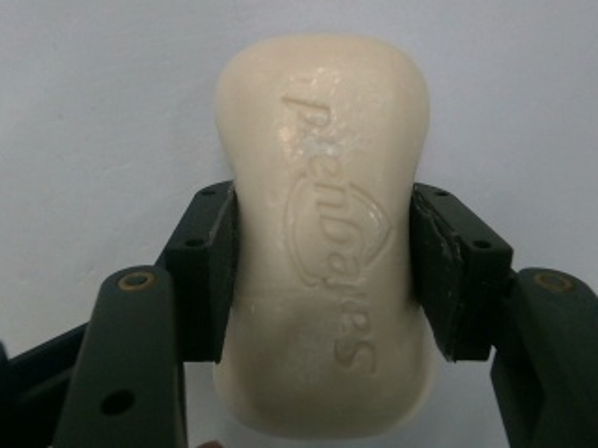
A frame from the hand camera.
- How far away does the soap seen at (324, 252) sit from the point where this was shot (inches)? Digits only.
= 3
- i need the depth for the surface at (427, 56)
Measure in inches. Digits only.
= 5
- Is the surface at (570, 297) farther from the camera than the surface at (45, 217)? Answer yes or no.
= no
